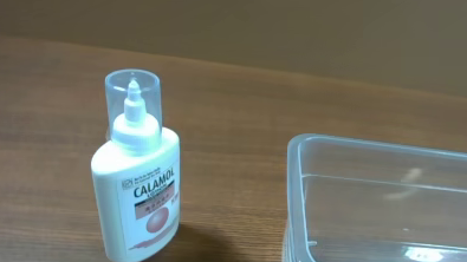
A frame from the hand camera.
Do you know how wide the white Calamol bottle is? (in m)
0.055
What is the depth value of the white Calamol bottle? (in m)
0.230
